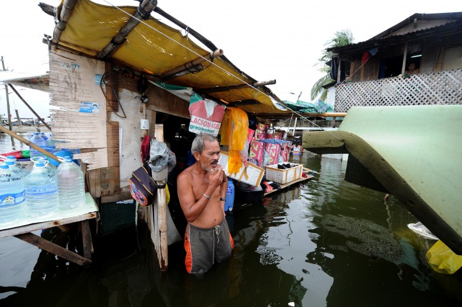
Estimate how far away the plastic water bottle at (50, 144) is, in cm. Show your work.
Edges: (51, 134), (50, 151)
True span ≈ 34.1 cm
Apparent span = √((51 − 50)² + (151 − 134)²) = 17 px
Focal length ≈ 190 px
Distance = focal length × true span ÷ apparent span = 190 × 34.1 ÷ 17 = 381.1 cm
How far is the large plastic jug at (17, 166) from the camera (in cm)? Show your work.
Edges: (7, 156), (25, 176)
True span ≈ 32.8 cm
Apparent span = √((25 − 7)² + (176 − 156)²) = 27 px
Distance = focal length × true span ÷ apparent span = 190 × 32.8 ÷ 27 = 230.8 cm
